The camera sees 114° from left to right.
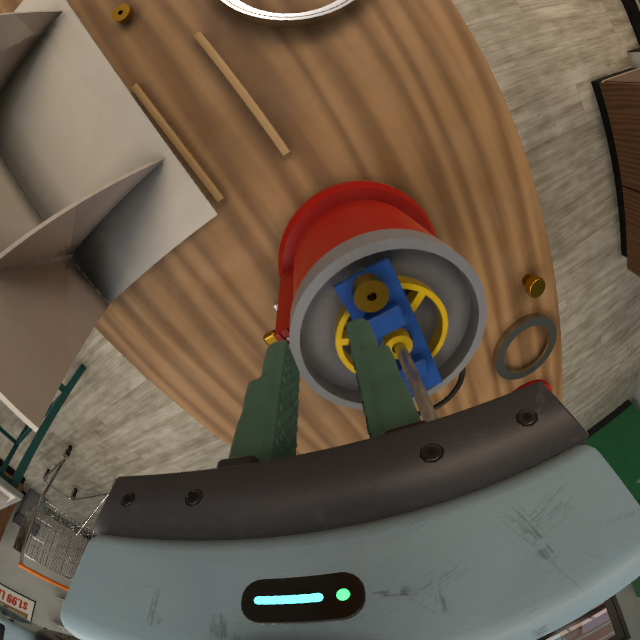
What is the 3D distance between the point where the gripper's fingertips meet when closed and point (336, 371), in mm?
108

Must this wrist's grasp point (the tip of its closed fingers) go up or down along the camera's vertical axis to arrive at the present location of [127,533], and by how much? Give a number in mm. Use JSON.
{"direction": "down", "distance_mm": 34}

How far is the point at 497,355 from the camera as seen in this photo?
428 millimetres

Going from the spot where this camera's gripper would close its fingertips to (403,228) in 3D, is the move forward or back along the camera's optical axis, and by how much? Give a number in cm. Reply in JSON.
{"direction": "forward", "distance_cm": 5.7}

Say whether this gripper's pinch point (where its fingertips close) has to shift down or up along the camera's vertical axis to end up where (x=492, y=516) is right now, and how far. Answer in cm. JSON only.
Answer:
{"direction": "down", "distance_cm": 1.6}

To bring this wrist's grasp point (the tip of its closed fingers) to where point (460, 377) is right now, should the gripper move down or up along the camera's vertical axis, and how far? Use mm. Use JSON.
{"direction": "down", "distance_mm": 74}

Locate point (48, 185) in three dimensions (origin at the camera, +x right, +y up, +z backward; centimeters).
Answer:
(-32.0, 15.9, -26.0)

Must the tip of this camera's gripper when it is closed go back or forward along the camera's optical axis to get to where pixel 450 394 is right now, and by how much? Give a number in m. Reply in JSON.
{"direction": "forward", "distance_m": 0.322}

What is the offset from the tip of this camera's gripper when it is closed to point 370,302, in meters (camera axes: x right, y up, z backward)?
(0.029, 0.024, -0.034)

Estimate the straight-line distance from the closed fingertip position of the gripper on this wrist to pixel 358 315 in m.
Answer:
0.062

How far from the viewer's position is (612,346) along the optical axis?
5.203 feet

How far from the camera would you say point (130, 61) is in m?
0.210

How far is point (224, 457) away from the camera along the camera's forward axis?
1781 millimetres

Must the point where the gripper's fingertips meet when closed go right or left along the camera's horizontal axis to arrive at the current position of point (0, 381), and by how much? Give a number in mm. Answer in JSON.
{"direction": "left", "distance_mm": 139}

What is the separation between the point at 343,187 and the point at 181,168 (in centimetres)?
16.4

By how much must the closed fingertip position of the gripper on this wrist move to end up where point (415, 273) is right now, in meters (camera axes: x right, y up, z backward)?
(0.065, 0.046, -0.062)

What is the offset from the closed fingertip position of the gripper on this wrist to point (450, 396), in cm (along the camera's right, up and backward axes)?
(20.7, -10.8, -32.2)

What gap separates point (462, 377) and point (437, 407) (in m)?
0.068

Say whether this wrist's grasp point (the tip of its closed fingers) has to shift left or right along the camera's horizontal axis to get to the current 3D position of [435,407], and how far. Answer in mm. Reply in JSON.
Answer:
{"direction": "right", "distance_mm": 186}
